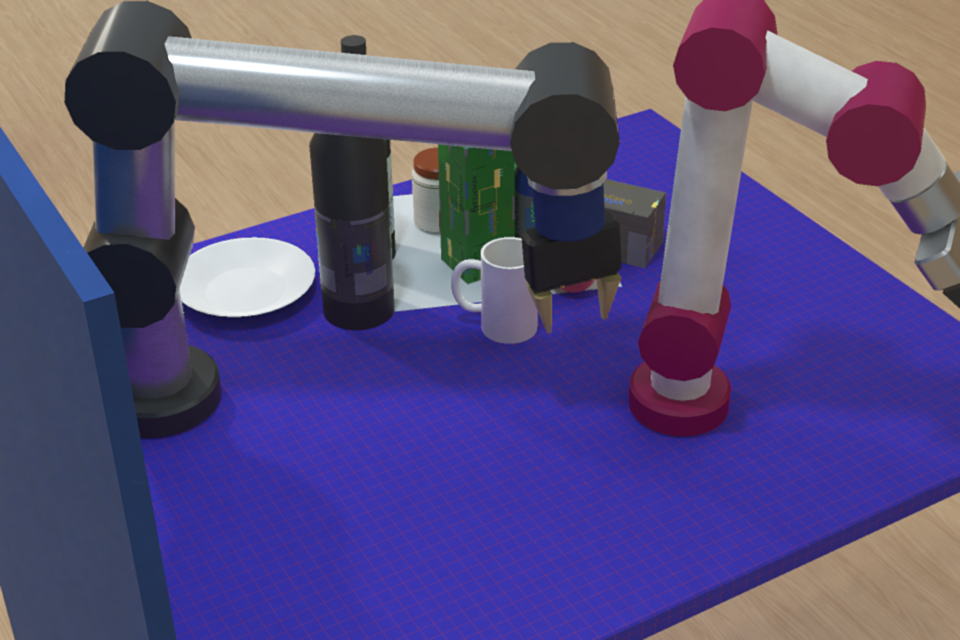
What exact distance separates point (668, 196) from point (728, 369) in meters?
0.392

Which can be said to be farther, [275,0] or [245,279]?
[275,0]

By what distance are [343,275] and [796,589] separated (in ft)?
3.664

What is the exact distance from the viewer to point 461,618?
4.801 feet

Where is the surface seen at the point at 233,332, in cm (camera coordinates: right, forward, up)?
(-29.8, 184.7, -1.5)

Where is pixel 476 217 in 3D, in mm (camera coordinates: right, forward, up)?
(-4, 1877, 126)

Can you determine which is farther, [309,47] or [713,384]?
[309,47]

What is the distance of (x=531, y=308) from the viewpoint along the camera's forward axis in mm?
1808

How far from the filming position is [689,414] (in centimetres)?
166.0

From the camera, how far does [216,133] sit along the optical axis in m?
3.832

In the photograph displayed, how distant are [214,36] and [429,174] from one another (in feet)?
8.193

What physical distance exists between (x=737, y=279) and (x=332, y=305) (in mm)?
511

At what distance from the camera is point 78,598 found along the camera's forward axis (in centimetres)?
141.8

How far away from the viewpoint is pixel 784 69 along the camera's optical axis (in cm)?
142.6

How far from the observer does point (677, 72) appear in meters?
1.440

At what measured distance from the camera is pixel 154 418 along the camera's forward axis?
1.667 metres

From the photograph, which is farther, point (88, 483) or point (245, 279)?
point (245, 279)
